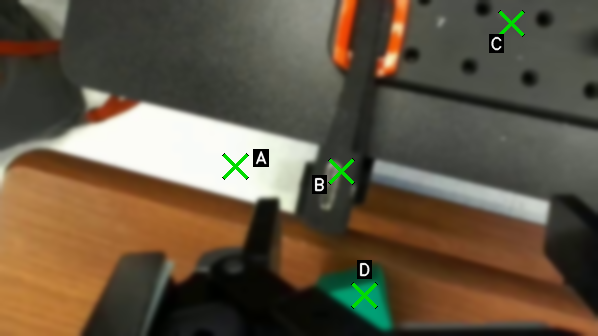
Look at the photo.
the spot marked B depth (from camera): 192 millimeters
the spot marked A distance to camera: 964 millimeters
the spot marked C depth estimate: 204 millimeters
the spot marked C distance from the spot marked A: 791 millimeters
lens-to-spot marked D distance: 194 millimeters
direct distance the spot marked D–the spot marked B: 50 millimeters
